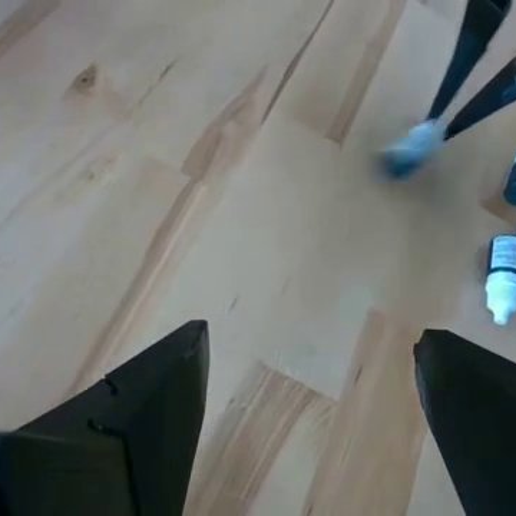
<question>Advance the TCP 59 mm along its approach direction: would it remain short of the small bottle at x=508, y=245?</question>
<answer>Yes</answer>
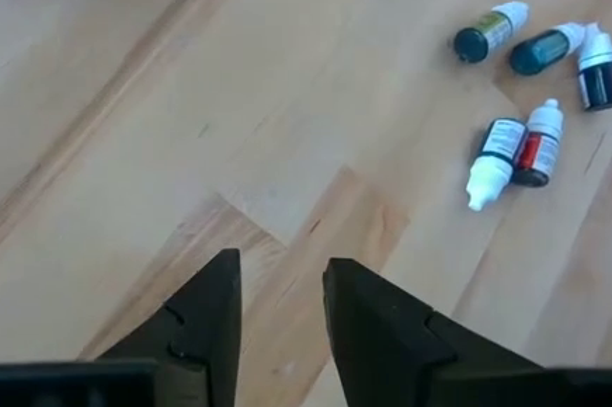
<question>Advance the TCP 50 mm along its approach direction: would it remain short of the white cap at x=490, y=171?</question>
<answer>Yes</answer>
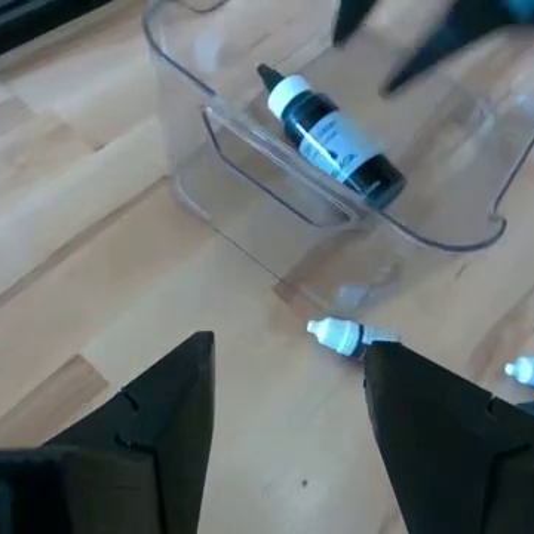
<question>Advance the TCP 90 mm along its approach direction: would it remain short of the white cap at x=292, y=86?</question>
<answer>Yes</answer>
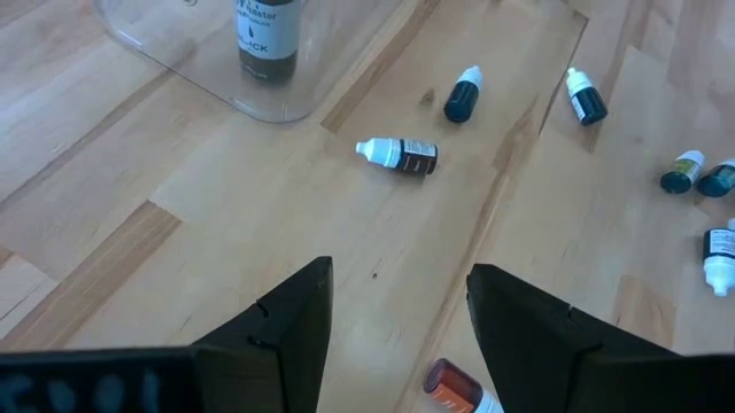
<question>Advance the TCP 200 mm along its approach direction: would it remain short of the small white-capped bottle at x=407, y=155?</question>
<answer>No</answer>
